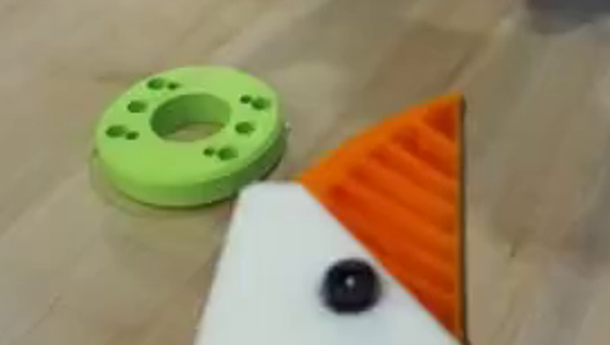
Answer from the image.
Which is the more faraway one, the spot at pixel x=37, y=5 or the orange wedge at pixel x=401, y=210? The spot at pixel x=37, y=5.
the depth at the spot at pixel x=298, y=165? 42.1cm.
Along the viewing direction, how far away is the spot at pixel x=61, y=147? 44.2cm.
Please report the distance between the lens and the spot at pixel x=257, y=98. 42.8cm.
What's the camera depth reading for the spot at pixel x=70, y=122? 45.5cm.
